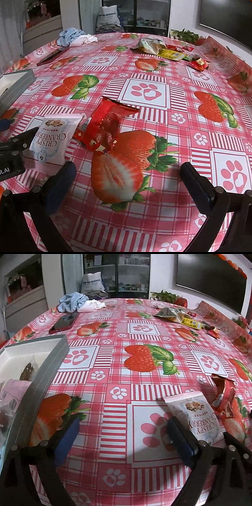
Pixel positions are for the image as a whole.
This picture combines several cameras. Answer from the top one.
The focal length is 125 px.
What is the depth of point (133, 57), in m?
0.290
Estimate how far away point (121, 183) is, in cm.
10.4
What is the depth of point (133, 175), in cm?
10.9
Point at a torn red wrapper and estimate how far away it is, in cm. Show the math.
Location: (104, 128)
Endpoints: (87, 148), (120, 103)
Size in the image = sqrt((120 - 87)^2 + (148 - 103)^2) = 56 px
Real size: about 5.8 cm
Distance = focal length * real size / size in the image = 125 * 5.8 / 56 = 12.9 cm
